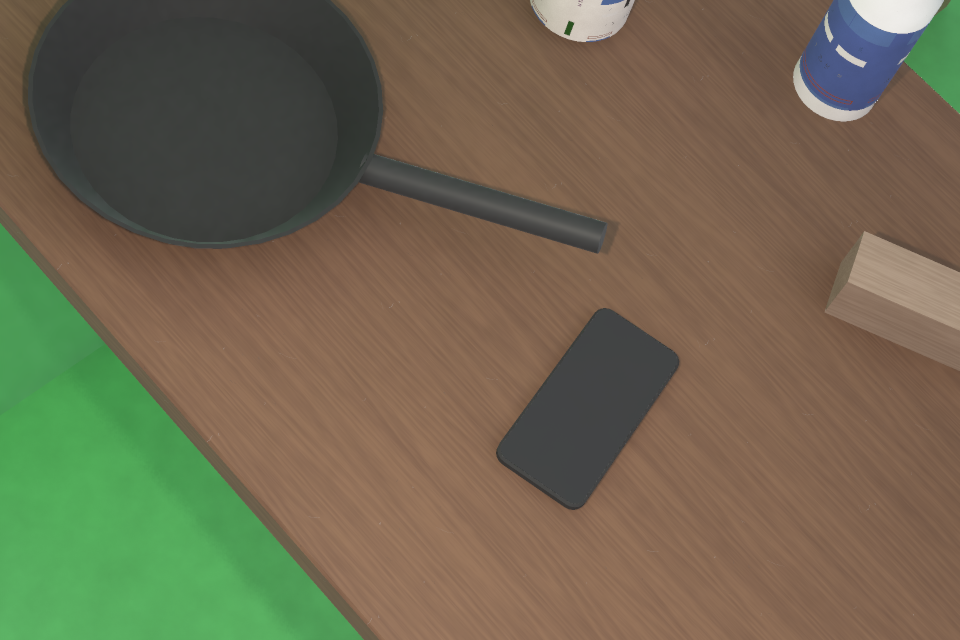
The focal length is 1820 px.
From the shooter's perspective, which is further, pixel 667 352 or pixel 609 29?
pixel 609 29

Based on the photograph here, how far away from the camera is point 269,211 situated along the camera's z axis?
49.44 inches

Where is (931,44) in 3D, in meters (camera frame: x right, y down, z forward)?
(0.653, -0.399, 2.634)

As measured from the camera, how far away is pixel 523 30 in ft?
4.49

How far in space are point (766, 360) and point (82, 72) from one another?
1.708 feet

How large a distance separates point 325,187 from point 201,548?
0.93 m

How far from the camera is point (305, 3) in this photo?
4.268 ft

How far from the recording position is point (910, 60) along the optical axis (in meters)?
2.61

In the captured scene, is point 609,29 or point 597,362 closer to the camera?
point 597,362

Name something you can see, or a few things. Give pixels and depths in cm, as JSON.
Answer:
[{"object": "phone", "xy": [587, 408], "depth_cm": 122.7}]

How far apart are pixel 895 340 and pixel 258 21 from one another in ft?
1.68

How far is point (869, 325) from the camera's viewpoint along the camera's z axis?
1.30m

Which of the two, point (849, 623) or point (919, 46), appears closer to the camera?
point (849, 623)

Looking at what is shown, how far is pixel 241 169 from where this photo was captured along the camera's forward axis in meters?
1.27

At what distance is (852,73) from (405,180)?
34.7 cm

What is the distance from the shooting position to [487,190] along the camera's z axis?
4.035 ft

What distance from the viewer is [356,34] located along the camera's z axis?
1.28 meters

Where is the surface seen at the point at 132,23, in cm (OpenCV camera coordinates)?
(-24.8, -21.1, 129.8)
